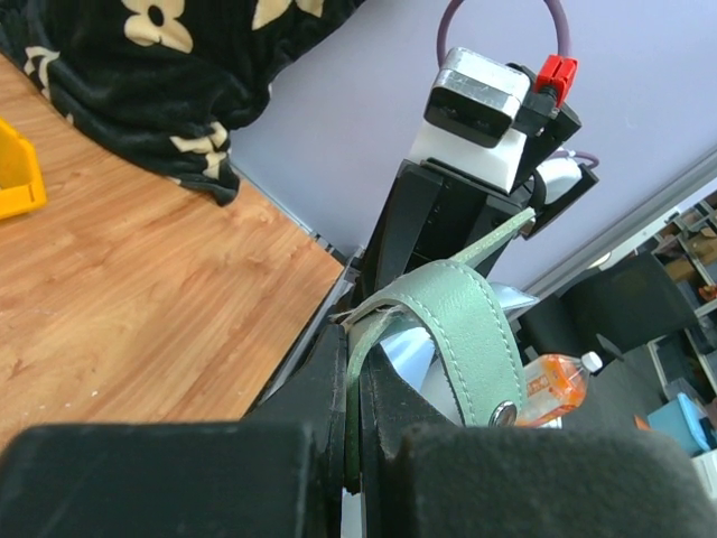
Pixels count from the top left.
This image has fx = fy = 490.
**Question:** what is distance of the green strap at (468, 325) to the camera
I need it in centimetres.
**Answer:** About 11.8 cm

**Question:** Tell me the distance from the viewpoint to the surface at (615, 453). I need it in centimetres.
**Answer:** About 3.3 cm

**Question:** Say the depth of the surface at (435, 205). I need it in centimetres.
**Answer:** About 26.1 cm

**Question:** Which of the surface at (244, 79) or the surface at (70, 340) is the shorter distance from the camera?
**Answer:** The surface at (70, 340)

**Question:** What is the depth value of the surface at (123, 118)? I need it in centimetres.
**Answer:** About 67.9 cm

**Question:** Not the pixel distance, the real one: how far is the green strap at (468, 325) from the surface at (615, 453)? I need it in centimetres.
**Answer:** About 8.6 cm

